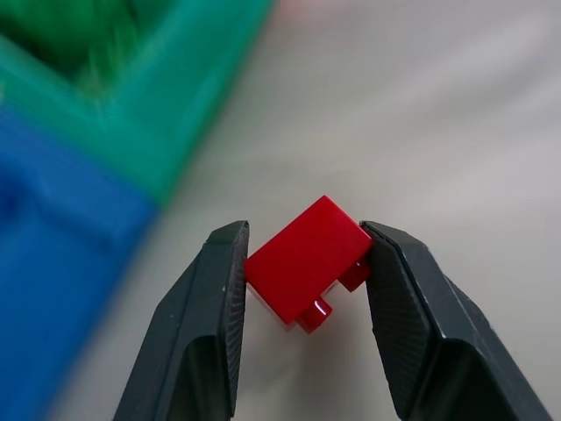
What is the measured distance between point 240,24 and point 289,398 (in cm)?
15.9

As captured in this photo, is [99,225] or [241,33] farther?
[241,33]

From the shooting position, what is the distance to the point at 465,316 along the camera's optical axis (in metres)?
0.063

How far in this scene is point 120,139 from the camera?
0.122 meters

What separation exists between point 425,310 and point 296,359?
0.049 m

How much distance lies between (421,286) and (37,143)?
4.55 inches

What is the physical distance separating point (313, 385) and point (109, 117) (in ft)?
0.361

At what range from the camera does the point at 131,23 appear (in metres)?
0.178

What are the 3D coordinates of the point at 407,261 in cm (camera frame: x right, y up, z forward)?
(2.7, -1.1, 7.4)

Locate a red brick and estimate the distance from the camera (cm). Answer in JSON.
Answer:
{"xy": [307, 259], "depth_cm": 9.3}

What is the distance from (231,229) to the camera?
9.7 centimetres

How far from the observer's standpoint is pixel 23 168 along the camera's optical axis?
102 mm

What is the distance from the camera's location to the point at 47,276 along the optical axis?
0.104 m

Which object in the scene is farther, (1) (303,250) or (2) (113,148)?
(2) (113,148)

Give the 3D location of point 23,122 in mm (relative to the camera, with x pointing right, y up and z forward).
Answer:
(-79, 28, 105)

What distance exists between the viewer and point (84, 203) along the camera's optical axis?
112 millimetres

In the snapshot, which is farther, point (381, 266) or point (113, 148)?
point (113, 148)

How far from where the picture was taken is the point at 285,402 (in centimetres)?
9.6
